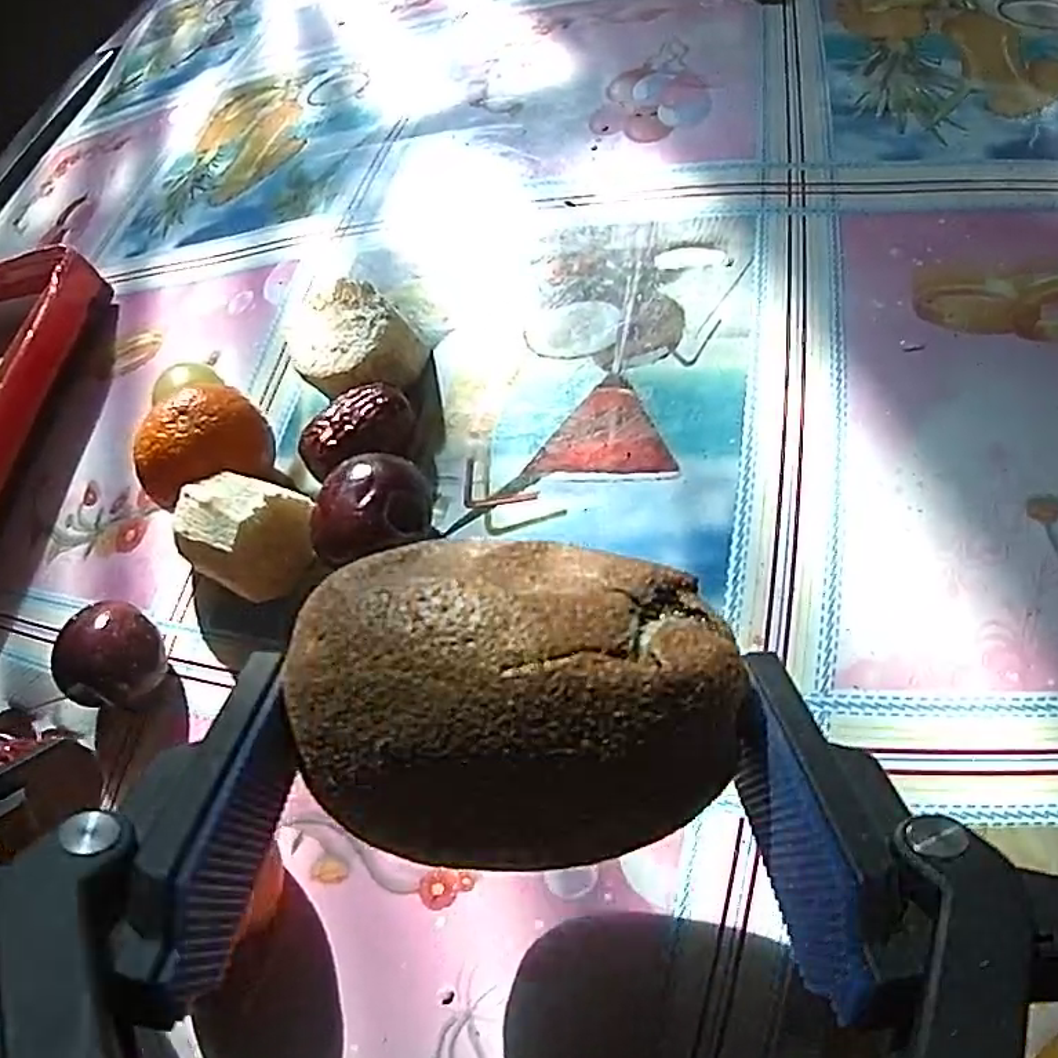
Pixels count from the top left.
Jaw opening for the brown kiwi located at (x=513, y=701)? 6.0 centimetres
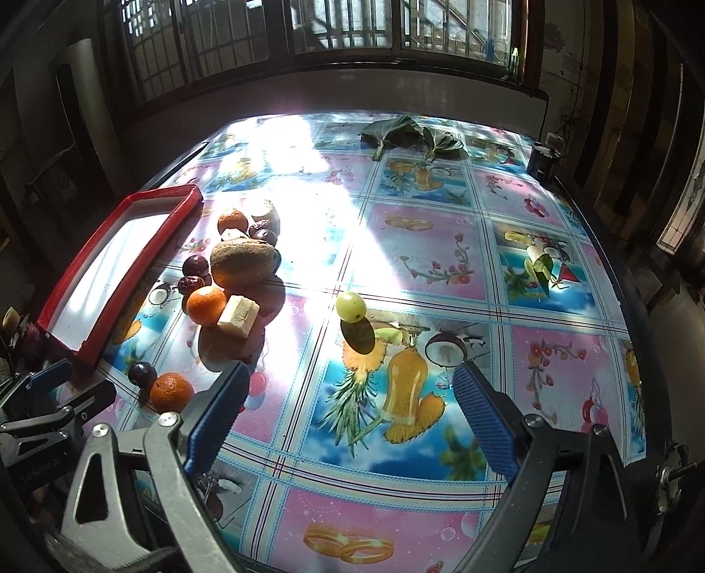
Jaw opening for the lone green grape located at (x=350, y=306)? 2.3 centimetres
